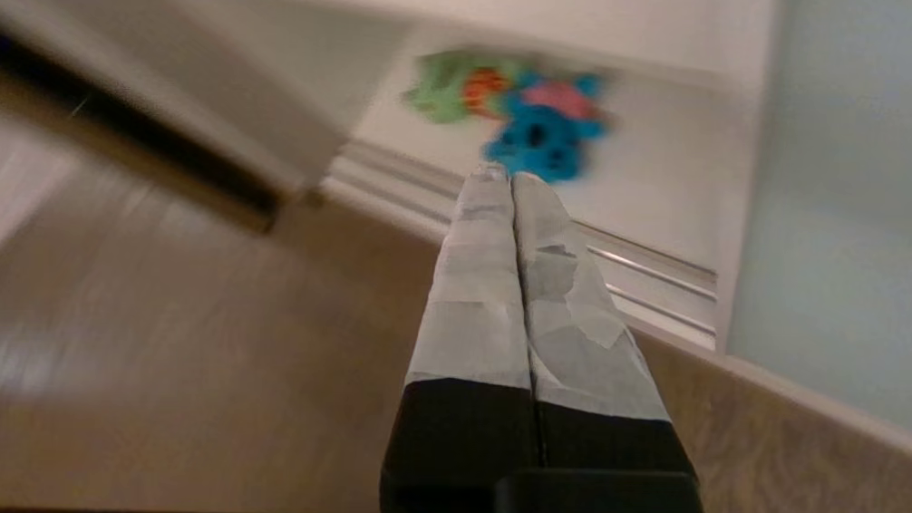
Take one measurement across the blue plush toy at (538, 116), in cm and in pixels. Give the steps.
Actual size ≈ 12.9 cm
Edge pixels: (507, 102), (586, 139)
Apparent size = √((586 - 507)² + (139 - 102)²) = 87 px
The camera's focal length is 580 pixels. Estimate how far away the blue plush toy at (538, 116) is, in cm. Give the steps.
Depth = focal length · actual size / apparent size = 580 · 12.9 / 87 = 86.0 cm
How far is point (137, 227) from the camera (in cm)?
132.5
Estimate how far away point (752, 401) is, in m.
0.766
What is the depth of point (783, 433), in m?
0.742
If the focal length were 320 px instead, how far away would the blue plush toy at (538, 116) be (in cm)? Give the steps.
Depth = focal length · actual size / apparent size = 320 · 12.9 / 87 = 47.4 cm
